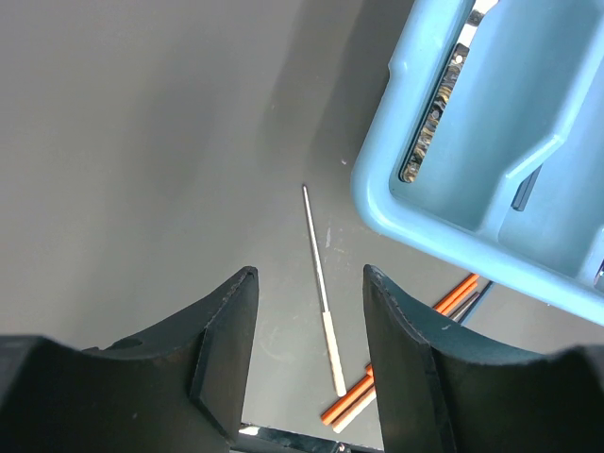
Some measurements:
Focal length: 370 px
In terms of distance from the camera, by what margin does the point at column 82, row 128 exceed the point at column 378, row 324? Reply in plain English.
Roughly 0.117 meters.

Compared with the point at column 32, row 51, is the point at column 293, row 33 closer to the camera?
No

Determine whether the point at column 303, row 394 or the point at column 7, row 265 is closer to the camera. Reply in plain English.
Looks like the point at column 7, row 265.

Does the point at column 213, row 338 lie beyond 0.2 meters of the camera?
No

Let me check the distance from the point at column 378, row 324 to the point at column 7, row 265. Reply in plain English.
About 0.242 meters, straight-line.

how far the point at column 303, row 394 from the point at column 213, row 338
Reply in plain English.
Around 0.259 meters, point to point.

